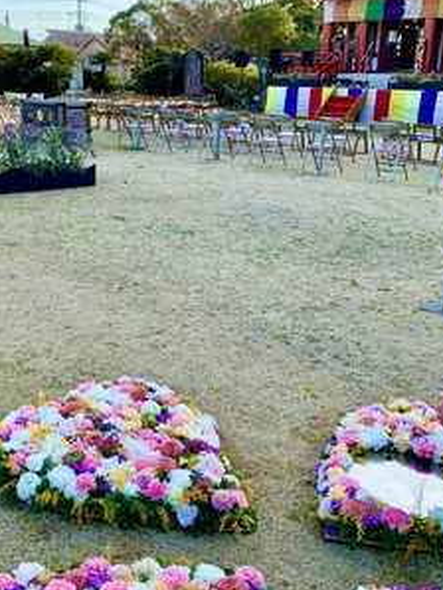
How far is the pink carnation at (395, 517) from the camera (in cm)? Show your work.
Edges: (382, 518), (409, 518)
Actual size ≈ 9.6 cm
Apparent size = 409 − 382 = 27 px
Focal length ≈ 670 px
Depth = focal length × actual size / apparent size = 670 × 9.6 / 27 = 238.2 cm
